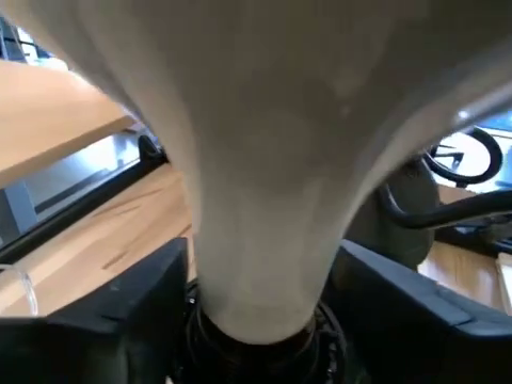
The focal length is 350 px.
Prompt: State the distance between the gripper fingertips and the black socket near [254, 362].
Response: 3.5 cm

